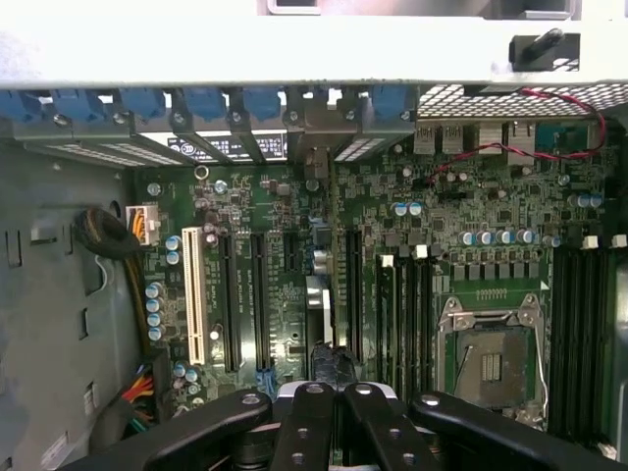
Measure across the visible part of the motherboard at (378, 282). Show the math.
Real span ≈ 30.9 cm
Endpoints: (146, 288), (608, 277)
Span in the image = √((608 − 146)² + (288 − 277)²) = 462 px
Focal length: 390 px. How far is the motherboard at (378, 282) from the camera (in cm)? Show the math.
Distance from the camera = focal length × real span ÷ span in the image = 390 × 30.9 ÷ 462 = 26.1 cm
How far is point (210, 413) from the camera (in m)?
0.093
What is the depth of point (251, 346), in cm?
25.5
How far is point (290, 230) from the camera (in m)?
0.251
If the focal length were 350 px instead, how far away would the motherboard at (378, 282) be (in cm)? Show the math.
Distance from the camera = focal length × real span ÷ span in the image = 350 × 30.9 ÷ 462 = 23.4 cm
